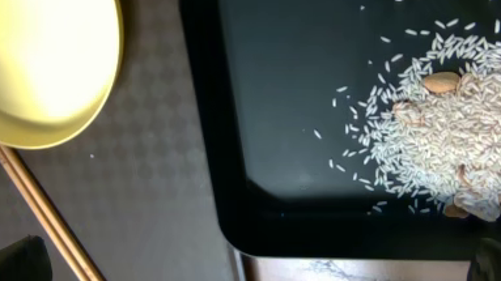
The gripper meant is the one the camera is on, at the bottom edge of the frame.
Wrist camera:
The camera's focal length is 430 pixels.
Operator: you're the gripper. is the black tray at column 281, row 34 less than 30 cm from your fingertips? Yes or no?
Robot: Yes
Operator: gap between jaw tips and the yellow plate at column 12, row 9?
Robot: 30.9 cm, roughly.
